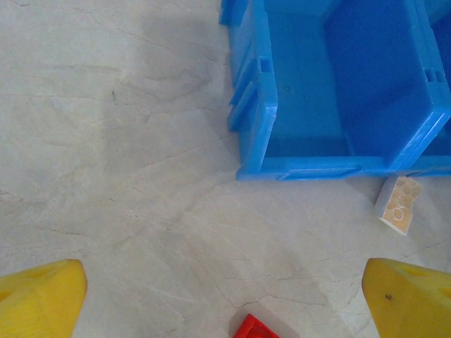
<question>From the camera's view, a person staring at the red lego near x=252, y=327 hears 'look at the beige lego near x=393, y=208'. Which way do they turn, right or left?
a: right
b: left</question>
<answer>a</answer>
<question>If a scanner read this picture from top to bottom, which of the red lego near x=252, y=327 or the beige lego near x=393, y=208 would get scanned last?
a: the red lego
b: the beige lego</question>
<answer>a</answer>
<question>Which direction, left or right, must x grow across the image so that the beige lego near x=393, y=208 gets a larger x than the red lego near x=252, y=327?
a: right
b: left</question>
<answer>a</answer>
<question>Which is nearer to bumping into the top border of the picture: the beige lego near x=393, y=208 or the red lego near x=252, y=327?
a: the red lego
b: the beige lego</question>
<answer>b</answer>
